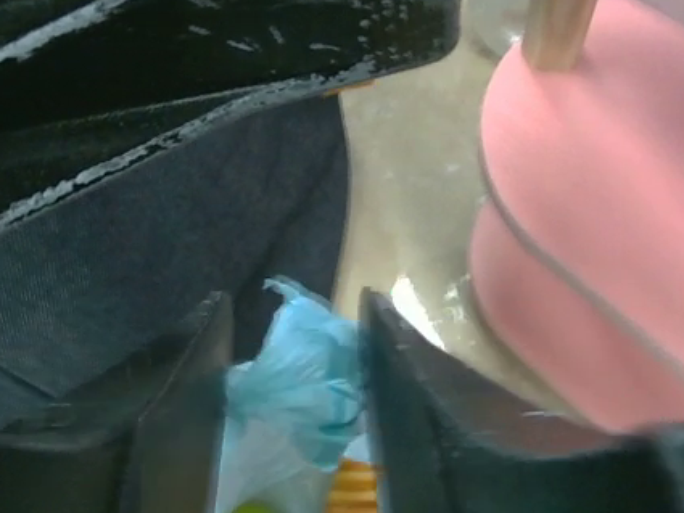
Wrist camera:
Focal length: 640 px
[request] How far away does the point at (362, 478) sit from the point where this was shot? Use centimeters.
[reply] The point at (362, 478) is at a depth of 40.1 cm.
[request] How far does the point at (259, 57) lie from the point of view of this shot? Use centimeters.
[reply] Seen from the camera, the point at (259, 57) lies at a depth of 7.8 cm.
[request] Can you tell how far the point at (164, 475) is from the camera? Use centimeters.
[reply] Relative to the camera, the point at (164, 475) sits at a depth of 7.8 cm.
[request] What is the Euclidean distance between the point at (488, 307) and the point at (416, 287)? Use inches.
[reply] A straight line from the point at (488, 307) to the point at (416, 287) would be 2.5 in long.
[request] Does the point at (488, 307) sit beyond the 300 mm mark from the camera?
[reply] Yep
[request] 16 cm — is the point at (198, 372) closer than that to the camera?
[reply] Yep
